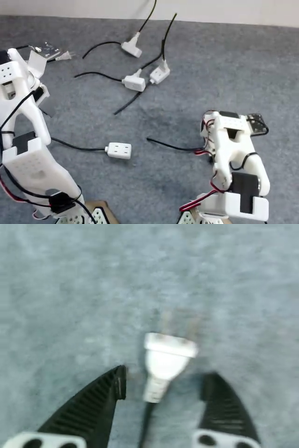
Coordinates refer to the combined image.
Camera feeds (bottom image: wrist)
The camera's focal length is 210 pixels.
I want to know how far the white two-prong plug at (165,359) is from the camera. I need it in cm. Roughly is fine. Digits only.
12

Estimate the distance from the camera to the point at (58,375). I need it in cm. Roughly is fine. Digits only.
15

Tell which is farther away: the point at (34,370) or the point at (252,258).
point at (34,370)

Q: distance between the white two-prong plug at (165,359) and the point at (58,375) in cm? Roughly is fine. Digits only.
8

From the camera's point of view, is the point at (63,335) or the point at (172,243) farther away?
point at (63,335)

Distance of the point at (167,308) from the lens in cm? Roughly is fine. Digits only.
12

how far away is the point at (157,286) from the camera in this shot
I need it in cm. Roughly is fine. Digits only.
11

